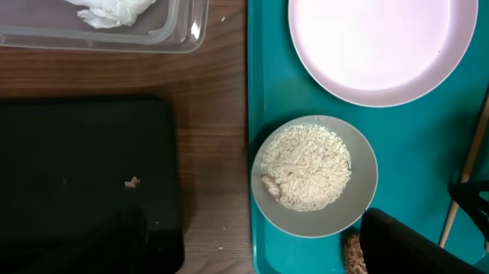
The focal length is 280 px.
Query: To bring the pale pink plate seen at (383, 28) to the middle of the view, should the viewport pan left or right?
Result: Right.
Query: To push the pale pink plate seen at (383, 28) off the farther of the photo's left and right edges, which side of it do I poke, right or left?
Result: Right.
